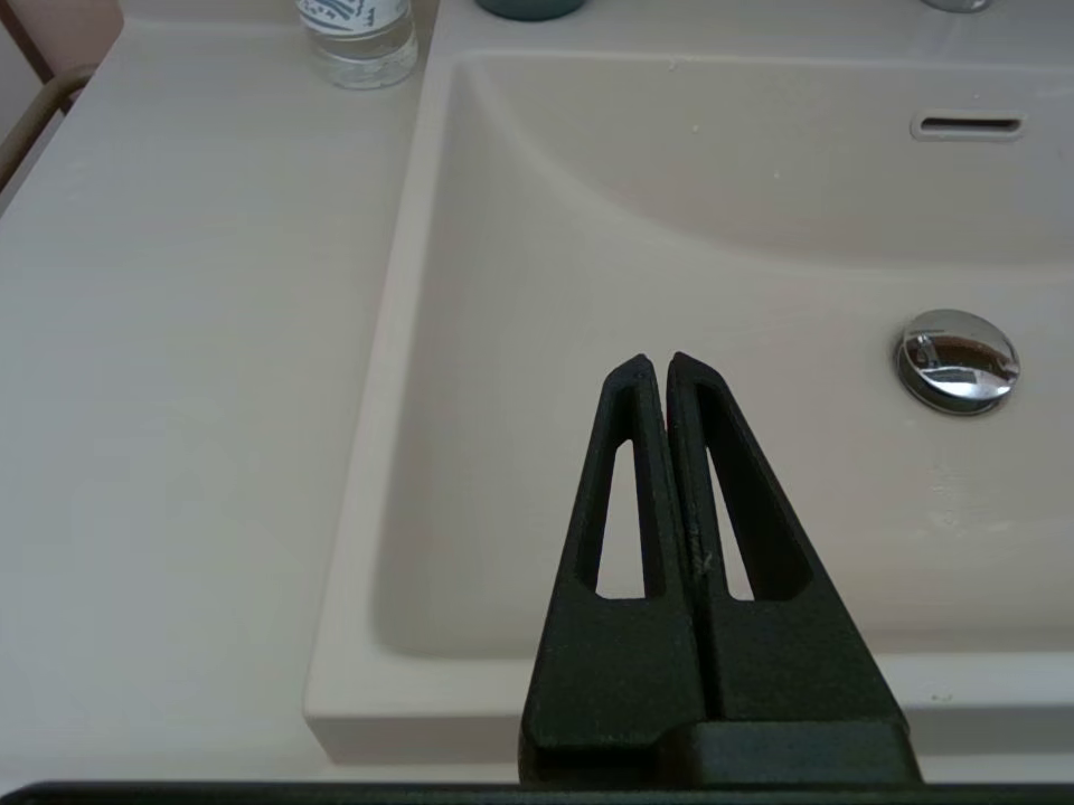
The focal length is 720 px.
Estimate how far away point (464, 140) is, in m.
0.371
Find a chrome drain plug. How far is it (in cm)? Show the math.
Location: (958, 362)
Endpoints: (899, 334), (1011, 390)
Apparent size = √((1011 − 899)² + (390 − 334)²) = 125 px
Actual size ≈ 7.0 cm
Depth = focal length × actual size ÷ apparent size = 720 × 7.0 ÷ 125 = 40.3 cm
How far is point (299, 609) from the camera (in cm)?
28.1
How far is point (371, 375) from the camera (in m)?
0.256
